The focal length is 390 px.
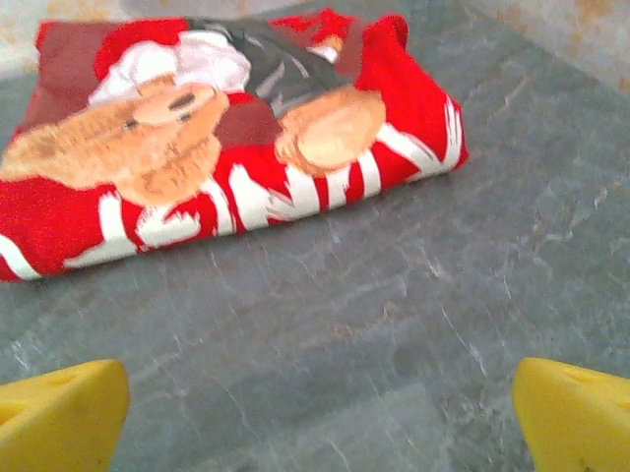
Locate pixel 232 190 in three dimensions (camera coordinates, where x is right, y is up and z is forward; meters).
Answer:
(-0.040, 0.020, 0.178)

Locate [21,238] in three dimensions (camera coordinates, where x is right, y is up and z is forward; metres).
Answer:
(-0.136, -0.003, 0.173)

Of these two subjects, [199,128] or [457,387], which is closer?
[457,387]

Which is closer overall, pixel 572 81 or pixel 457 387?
pixel 457 387

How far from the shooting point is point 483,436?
130mm

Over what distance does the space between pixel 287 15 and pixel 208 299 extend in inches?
12.14

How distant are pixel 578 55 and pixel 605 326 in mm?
235

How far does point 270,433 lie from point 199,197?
104mm

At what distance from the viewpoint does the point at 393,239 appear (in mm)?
186

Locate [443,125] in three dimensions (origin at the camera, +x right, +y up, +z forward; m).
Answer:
(0.059, 0.051, 0.181)

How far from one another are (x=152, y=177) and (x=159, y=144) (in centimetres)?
2.5

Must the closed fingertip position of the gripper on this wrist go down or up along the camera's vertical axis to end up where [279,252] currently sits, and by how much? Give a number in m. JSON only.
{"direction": "up", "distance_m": 0.026}

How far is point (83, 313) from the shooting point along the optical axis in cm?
17.8

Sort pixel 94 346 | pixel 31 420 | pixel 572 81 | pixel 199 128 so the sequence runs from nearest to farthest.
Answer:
pixel 31 420
pixel 94 346
pixel 199 128
pixel 572 81

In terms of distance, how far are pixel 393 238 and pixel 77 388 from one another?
0.14 meters

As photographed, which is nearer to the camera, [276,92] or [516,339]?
[516,339]

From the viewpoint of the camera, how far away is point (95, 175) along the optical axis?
0.19 meters

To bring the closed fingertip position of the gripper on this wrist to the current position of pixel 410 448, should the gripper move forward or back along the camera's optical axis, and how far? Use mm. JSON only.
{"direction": "forward", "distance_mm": 37}

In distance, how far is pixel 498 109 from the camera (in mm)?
241

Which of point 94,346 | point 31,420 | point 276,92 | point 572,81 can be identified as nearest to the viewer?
point 31,420

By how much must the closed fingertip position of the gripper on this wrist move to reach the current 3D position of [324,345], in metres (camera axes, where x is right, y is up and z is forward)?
(0.002, -0.011, 0.063)

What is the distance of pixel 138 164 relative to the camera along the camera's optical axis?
19.2 cm

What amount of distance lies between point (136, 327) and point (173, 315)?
0.056 feet

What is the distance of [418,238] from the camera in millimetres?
185

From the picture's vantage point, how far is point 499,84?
0.26m

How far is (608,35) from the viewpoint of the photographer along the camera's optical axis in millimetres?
270

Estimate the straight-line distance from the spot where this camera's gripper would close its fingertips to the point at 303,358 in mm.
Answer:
63
